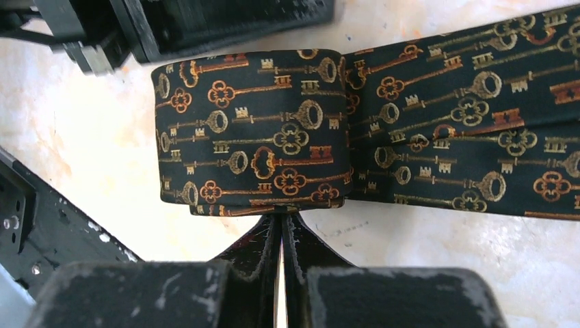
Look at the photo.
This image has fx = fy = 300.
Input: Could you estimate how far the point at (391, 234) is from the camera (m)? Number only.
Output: 0.141
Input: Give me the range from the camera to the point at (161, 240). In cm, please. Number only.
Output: 20.9
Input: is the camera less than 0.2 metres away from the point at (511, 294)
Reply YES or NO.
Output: YES
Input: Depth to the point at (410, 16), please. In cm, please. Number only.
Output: 12.8
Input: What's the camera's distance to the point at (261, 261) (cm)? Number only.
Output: 7.6
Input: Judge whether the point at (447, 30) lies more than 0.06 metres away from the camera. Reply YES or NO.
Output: YES
